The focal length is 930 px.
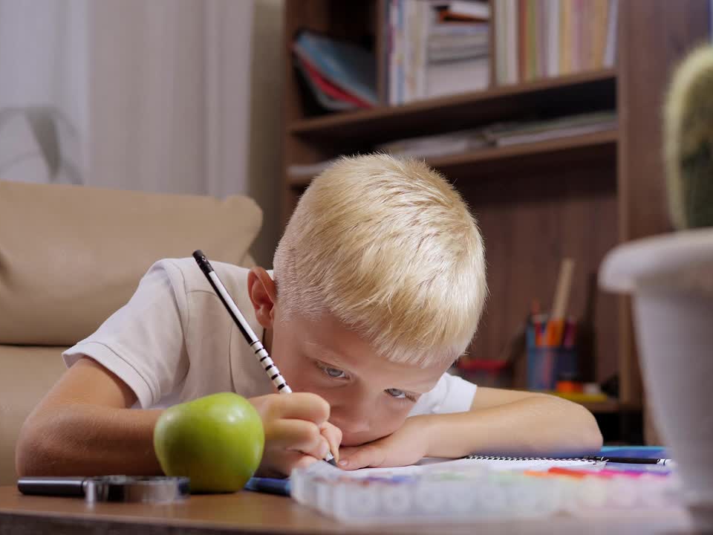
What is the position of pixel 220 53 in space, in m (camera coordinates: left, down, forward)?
(0.40, -0.63, 2.73)

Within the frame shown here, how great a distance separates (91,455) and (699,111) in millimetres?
661

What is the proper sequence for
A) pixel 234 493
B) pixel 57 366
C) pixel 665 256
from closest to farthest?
1. pixel 665 256
2. pixel 234 493
3. pixel 57 366

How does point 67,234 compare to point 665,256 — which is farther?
point 67,234

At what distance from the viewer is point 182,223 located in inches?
66.0

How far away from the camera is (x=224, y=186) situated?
271cm

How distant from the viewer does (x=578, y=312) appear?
2558 mm

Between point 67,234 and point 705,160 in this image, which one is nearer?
point 705,160

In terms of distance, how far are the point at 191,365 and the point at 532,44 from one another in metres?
1.48

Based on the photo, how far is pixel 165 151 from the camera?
2619 mm

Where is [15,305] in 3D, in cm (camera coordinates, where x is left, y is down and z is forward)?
(53, 6, 146)

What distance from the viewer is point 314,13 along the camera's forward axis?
2863 mm

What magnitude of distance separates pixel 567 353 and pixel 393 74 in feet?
2.99

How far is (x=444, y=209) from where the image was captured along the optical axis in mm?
1124

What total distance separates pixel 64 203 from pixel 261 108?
1.45 meters

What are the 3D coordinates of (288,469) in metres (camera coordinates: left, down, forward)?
(0.06, 0.18, 0.83)

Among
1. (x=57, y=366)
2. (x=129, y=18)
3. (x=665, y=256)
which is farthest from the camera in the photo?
(x=129, y=18)

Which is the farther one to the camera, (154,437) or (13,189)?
(13,189)

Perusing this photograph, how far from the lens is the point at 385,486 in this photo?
0.50 metres

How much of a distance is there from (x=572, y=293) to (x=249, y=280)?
5.10 ft

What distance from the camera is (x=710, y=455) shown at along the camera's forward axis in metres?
0.42

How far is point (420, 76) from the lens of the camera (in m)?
2.57

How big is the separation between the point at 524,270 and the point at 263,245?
2.59ft
